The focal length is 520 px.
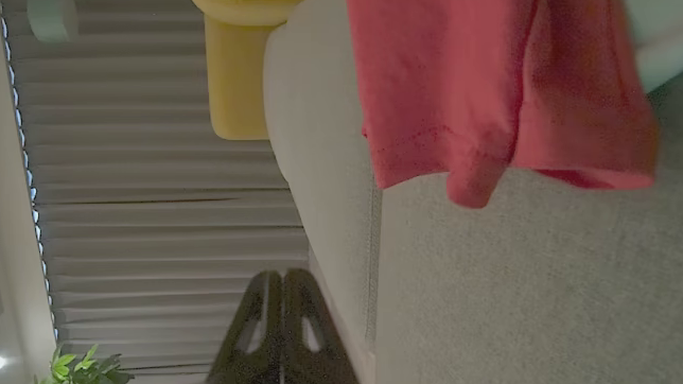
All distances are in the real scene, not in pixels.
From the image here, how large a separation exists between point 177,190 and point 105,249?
2.472 ft

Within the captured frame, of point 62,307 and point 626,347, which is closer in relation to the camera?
point 626,347

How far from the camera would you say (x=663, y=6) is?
0.146m

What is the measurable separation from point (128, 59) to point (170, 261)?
4.998 ft

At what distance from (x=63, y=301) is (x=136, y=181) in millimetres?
1195

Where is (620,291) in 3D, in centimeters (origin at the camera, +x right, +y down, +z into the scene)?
(8.4, 3.1, 16.7)

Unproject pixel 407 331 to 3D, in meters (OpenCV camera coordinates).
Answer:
(0.043, 0.093, 0.346)

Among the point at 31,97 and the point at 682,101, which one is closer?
the point at 682,101

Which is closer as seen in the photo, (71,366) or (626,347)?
(626,347)

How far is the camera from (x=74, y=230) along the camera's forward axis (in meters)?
3.797

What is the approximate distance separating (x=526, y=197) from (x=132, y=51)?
3.831 meters

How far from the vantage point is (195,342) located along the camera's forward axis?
4.190 m

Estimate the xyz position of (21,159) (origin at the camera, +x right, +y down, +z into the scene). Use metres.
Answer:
(-2.316, -0.247, 3.578)

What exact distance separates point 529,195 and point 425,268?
113 mm

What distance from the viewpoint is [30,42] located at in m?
3.456

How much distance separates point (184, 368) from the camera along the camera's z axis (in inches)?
166.74

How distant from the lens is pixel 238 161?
3.899 metres

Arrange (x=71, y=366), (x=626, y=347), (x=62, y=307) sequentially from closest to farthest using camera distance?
(x=626, y=347) → (x=71, y=366) → (x=62, y=307)

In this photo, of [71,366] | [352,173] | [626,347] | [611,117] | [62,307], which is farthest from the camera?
[62,307]

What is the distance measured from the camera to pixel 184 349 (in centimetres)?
419.4

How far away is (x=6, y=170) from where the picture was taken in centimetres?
357.3

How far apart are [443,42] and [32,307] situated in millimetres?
4533

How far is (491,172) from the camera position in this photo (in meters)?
0.166
